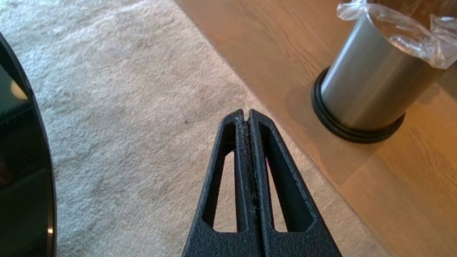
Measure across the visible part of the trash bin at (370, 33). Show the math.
Physical span ≈ 22.2 cm
Endpoints: (339, 5), (428, 85)
Span in the image = sqrt((428 - 339)^2 + (85 - 5)^2) = 120 px
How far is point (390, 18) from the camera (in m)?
0.571
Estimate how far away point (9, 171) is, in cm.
33.2
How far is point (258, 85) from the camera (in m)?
0.913
